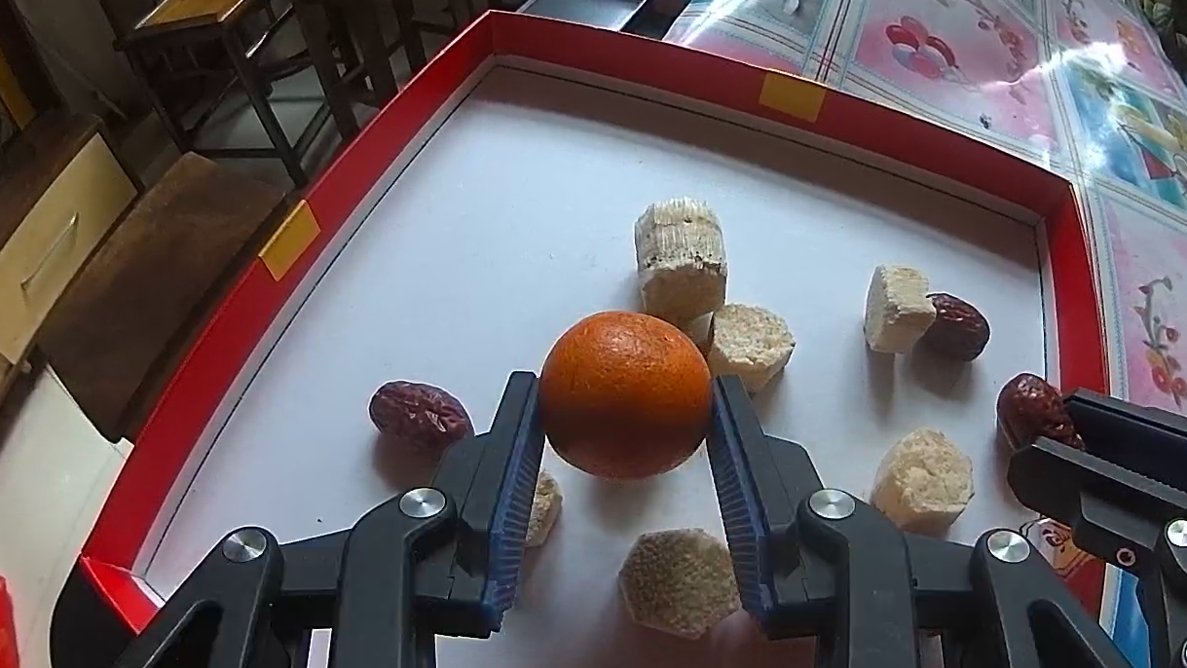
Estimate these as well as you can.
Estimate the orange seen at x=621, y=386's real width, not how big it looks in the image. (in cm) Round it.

3 cm

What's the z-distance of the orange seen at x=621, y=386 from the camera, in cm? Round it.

10 cm

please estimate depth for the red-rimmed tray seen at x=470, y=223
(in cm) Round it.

21 cm

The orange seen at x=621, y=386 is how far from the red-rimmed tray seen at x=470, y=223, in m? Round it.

0.12 m

